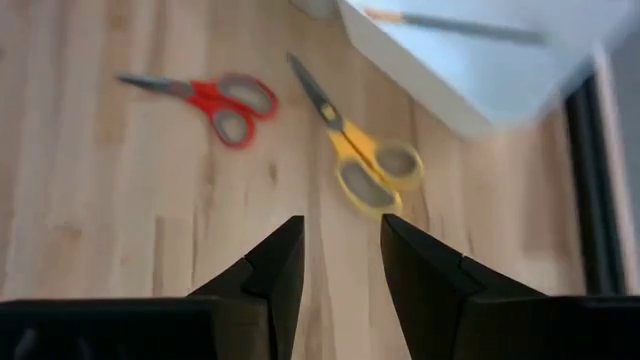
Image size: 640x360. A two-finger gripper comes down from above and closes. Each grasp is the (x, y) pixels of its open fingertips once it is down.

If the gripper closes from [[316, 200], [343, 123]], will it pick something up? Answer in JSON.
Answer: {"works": false, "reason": "slips"}

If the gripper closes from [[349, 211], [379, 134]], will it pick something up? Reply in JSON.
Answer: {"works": true}

